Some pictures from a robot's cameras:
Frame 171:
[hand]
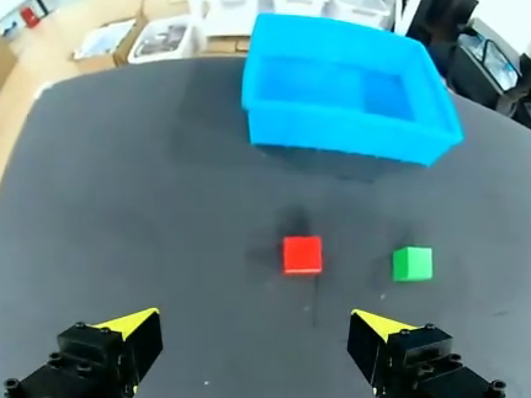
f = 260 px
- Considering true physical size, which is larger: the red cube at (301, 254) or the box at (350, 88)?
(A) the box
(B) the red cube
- A
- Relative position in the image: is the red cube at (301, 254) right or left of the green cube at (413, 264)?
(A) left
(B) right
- A
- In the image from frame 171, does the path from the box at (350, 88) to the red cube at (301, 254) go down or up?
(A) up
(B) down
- B
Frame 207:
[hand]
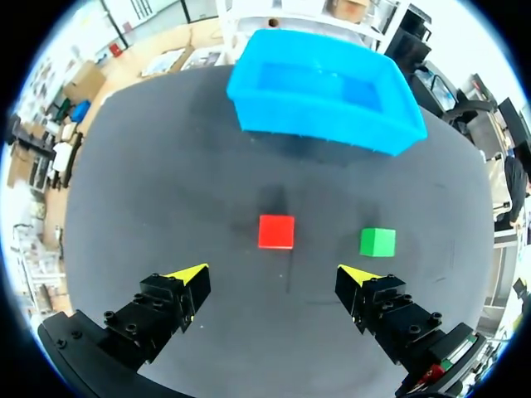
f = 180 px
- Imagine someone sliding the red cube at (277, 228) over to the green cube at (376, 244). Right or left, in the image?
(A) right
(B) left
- A
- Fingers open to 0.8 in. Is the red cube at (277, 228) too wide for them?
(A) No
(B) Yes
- B
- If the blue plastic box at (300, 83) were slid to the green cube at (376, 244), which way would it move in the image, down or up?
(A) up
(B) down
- B
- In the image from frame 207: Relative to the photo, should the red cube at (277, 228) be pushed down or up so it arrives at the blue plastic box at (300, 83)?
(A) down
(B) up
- B
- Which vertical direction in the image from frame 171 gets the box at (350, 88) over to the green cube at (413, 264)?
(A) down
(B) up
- A
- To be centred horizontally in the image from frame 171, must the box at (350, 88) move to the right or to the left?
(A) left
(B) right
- A
